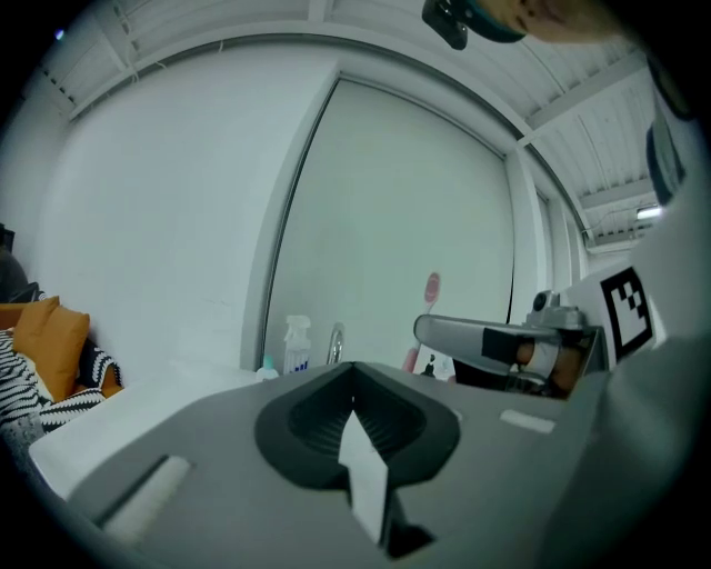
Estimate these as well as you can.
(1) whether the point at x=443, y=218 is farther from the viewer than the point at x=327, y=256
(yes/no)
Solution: Yes.
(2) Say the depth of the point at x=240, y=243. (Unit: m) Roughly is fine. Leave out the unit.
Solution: 0.44
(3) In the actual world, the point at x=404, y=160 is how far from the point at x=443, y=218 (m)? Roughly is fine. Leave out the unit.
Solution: 0.39
